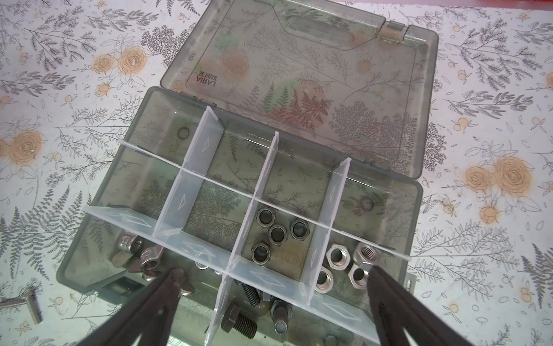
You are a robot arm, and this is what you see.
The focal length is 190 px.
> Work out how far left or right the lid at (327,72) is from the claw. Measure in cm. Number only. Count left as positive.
-7.1
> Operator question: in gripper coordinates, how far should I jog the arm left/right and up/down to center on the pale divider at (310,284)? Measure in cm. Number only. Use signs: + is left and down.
[-3.2, 7.4]
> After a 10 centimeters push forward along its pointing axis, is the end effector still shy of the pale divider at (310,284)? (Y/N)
N.
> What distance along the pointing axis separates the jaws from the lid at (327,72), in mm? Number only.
228
